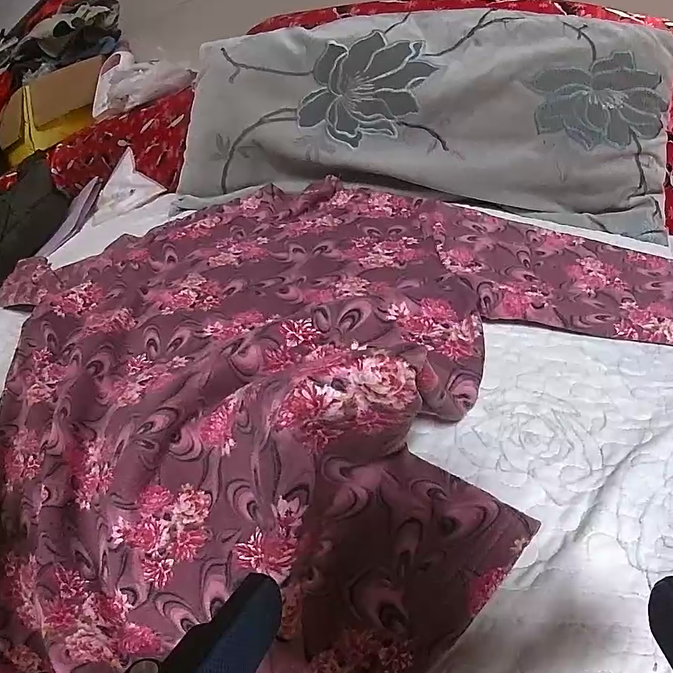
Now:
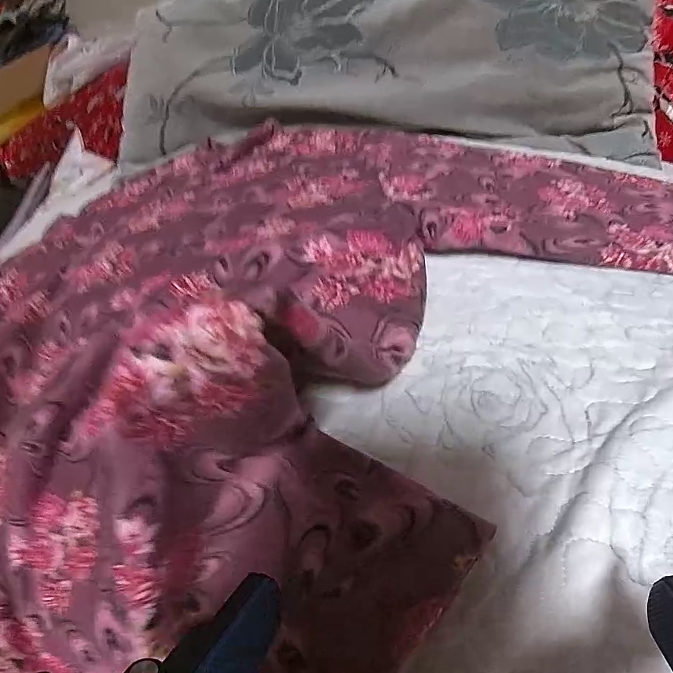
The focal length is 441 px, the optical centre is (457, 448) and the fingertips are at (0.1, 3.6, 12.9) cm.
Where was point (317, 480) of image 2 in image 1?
[412, 486]
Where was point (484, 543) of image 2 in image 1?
[533, 533]
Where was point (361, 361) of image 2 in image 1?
[450, 404]
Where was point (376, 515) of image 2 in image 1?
[457, 512]
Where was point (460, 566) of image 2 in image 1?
[518, 547]
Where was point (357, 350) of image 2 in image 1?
[447, 396]
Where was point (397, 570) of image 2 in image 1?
[471, 551]
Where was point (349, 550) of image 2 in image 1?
[436, 536]
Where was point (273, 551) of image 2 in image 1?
[376, 537]
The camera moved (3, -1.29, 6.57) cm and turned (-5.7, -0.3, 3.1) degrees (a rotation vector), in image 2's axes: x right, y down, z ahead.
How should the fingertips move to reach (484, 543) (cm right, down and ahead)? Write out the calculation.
Match in image 1: (533, 533)
Lens distortion: small
Corrected for the turn = (533, 533) rotated by (5.7, 0.3, -3.1) degrees = (538, 484)
Shift in y = 484 − 543 = -59 px
Pixels from centre = 484 − 448 = 36 px
Depth = (focal length × move down − pixels from centre × move ahead) ÷ shift = (441 × (-1.29) − 36 × 6.57) ÷ (-59) = (-568.89 − 236.52) ÷ (-59) = -805.41 ÷ (-59) = 13.7 cm
Right of the camera = (x − centre x) × depth ÷ focal length = (484 − 457) × 13.7 ÷ 441 = 0.8 cm
Down from the camera = (y − centre y) × depth ÷ focal length = (543 − 448) × 13.7 ÷ 441 = 3.0 cm
Offset = (right, down, depth) − fingertips = (0.8, 3.0, 13.7) − (0.1, 3.6, 12.9) = (0.7, -0.6, 0.8) cm
Between the fingers? maybe
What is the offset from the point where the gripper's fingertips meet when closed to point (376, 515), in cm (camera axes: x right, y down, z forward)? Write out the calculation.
Match in image 1: (457, 512)
Lens distortion: small
Corrected for the turn = (457, 512) rotated by (5.7, 0.3, -3.1) degrees = (462, 468)
Shift in x = 462 − 376 = 86 px
Pixels from centre = 462 − 457 = 5 px
Depth = (focal length × move right − pixels from centre × move ahead) ÷ shift = (441 × 3 − 5 × 6.57) ÷ 86 = (1323 − 32.85) ÷ 86 = 1290.15 ÷ 86 = 15.0 cm
Right of the camera = (x − centre x) × depth ÷ focal length = (376 − 457) × 15.0 ÷ 441 = -2.8 cm
Down from the camera = (y − centre y) × depth ÷ focal length = (515 − 448) × 15.0 ÷ 441 = 2.3 cm
Offset = (right, down, depth) − fingertips = (-2.8, 2.3, 15.0) − (0.1, 3.6, 12.9) = (-2.9, -1.3, 2.1) cm
Between the fingers? no
